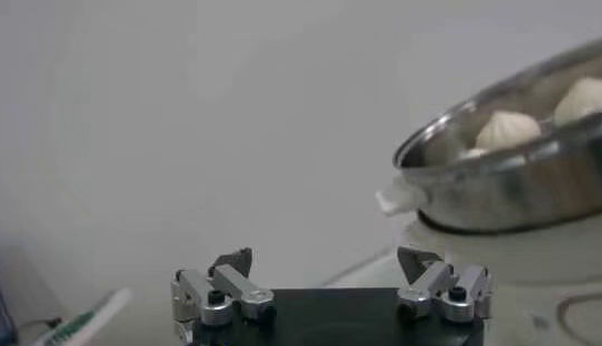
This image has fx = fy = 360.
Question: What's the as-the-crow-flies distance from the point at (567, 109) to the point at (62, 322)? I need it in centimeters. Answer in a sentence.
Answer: As the crow flies, the point at (567, 109) to the point at (62, 322) is 87.4 cm.

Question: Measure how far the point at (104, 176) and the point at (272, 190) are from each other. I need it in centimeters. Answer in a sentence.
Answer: The point at (272, 190) lies at a distance from the point at (104, 176) of about 33.0 cm.

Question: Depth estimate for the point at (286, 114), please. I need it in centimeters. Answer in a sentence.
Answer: From where the picture was taken, the point at (286, 114) is about 68.6 cm away.

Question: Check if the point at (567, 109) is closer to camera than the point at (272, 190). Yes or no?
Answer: yes

